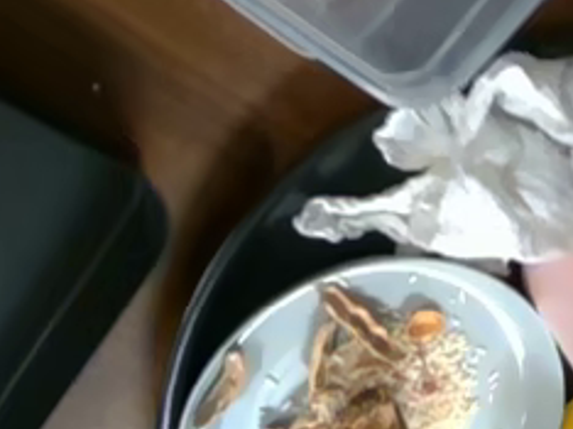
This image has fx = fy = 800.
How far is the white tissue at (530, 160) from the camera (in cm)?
32.2
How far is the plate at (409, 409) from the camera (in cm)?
38.0
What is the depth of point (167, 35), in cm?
31.0
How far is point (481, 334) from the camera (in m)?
0.376
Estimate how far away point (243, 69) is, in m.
0.320
